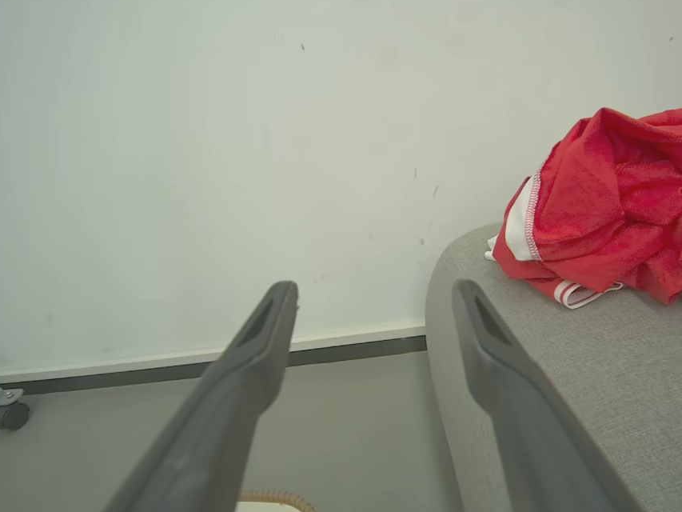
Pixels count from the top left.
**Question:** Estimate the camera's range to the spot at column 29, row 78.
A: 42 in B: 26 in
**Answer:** B

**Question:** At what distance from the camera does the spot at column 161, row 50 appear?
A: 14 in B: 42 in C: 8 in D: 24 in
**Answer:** D

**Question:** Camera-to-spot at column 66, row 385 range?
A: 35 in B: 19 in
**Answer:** A

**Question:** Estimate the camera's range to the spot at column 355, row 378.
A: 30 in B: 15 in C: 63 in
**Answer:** A

